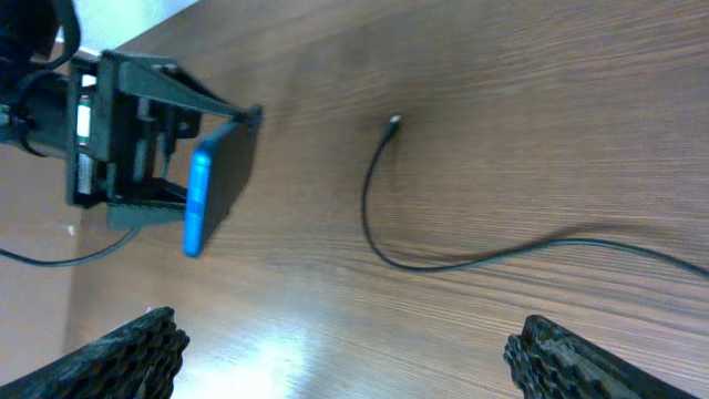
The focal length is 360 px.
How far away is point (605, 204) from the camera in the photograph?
249 mm

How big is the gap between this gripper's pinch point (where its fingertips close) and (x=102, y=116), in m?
0.221

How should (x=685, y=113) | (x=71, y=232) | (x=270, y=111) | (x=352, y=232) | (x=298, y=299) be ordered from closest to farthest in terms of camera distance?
(x=685, y=113)
(x=352, y=232)
(x=298, y=299)
(x=270, y=111)
(x=71, y=232)

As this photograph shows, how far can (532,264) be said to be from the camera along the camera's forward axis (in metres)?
0.272

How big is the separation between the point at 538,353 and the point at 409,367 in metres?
0.260

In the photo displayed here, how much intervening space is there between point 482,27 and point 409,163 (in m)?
0.137

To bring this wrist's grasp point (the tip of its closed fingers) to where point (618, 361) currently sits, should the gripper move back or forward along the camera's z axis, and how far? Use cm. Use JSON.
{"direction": "back", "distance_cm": 2.9}

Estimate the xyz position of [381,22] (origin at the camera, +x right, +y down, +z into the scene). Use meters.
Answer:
(0.033, -0.189, 0.385)

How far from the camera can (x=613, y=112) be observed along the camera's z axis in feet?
0.831

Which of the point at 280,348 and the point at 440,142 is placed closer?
the point at 440,142

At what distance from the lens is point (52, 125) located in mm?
231

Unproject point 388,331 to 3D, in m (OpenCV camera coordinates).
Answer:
(0.034, 0.125, 0.335)

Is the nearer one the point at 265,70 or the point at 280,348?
the point at 280,348

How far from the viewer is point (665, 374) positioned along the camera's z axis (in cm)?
22.1

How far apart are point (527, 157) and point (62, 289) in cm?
96.1

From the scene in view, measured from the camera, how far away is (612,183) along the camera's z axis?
24.9 cm

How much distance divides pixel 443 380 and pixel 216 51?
0.556 m

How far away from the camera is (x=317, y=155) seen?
41.5 centimetres

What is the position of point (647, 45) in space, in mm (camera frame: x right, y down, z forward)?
(205, -106, 247)

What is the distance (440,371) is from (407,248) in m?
0.107

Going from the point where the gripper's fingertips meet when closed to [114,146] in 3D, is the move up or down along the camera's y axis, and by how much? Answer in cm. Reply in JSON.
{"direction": "up", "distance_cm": 6.9}

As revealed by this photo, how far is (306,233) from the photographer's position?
0.409 m

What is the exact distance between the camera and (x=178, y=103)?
23.4 cm

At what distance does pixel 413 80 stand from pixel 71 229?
847 mm

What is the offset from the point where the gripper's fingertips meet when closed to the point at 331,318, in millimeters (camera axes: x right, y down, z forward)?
(-20, 90, 280)

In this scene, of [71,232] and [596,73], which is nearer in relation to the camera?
[596,73]

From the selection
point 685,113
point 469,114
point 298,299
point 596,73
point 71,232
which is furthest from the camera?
point 71,232
